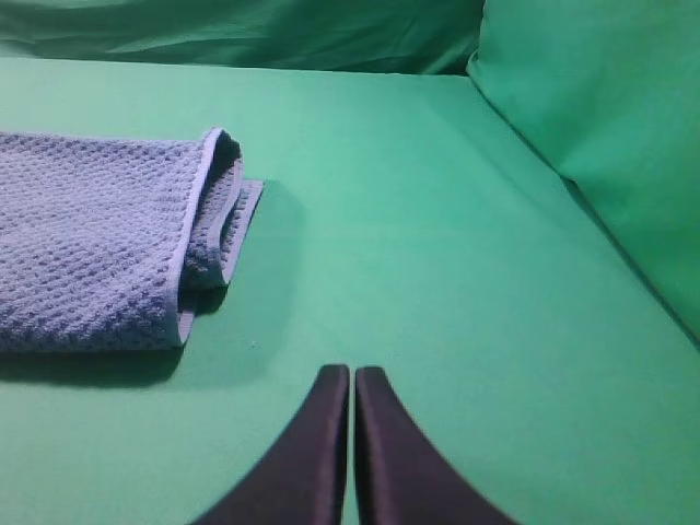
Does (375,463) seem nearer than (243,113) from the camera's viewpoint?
Yes

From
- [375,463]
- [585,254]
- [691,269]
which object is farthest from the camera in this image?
[585,254]

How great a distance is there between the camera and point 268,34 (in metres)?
0.67

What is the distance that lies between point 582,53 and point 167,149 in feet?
1.09

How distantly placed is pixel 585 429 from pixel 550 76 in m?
0.33

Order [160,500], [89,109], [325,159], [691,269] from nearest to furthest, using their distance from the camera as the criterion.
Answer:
1. [160,500]
2. [691,269]
3. [325,159]
4. [89,109]

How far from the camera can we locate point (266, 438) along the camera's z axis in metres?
0.26

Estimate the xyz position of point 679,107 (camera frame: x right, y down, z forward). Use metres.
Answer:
(0.197, -0.084, 0.325)

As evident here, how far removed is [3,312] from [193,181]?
0.13m

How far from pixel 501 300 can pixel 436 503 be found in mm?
286

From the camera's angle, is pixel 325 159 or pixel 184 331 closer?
pixel 184 331

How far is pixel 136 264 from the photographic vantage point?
0.30 meters

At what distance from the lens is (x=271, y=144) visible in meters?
0.50

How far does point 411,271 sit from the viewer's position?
36.1cm

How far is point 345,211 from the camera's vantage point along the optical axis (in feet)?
1.36

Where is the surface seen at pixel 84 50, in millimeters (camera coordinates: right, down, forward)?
(-333, -249, 684)

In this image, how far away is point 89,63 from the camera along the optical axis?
642 millimetres

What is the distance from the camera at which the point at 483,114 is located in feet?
1.91

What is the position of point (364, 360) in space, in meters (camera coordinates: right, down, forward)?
(0.008, 0.061, 0.296)

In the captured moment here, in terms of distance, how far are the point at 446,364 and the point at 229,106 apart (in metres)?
0.38

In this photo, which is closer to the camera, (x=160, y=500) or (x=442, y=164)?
(x=160, y=500)

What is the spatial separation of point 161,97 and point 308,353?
39.1 cm

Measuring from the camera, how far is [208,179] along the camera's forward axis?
15.54 inches
